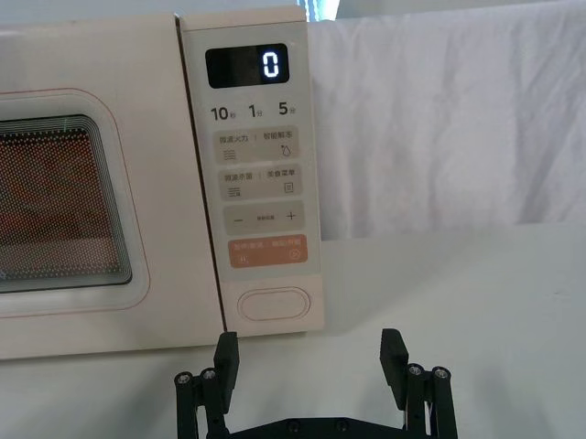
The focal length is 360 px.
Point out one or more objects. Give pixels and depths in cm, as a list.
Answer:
- wide blank cream button (276, 305): 28.5 cm
- control panel (261, 147): 24.5 cm

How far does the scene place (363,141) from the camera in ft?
1.822

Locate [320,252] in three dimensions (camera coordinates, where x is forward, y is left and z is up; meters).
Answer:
(0.273, -0.021, -0.024)

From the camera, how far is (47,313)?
11.08 inches

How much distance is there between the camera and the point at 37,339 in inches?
11.38

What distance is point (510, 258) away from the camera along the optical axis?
1.397 feet

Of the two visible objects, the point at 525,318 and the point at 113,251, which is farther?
the point at 525,318

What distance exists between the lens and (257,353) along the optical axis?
11.65 inches

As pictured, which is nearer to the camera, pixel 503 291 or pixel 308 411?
pixel 308 411

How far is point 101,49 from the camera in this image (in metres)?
0.222

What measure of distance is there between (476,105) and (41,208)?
561 mm

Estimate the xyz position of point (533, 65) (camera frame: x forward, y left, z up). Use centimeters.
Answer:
(51.9, -35.0, 22.7)

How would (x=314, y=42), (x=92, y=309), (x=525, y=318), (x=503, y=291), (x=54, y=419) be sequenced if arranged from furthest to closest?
(x=314, y=42) > (x=503, y=291) > (x=525, y=318) > (x=92, y=309) > (x=54, y=419)

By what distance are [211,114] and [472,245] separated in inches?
14.96

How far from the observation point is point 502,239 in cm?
47.8

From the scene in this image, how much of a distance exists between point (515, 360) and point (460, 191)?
0.364 m

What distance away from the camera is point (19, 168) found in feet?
0.812

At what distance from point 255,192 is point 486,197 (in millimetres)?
475
